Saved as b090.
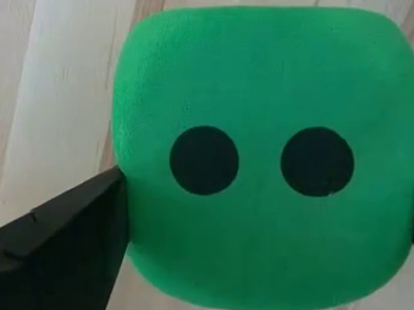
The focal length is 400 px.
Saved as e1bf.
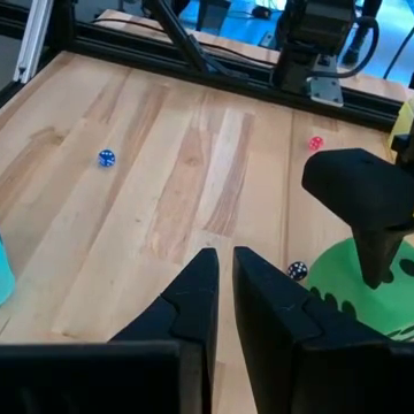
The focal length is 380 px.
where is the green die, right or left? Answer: right
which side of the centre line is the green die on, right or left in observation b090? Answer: right
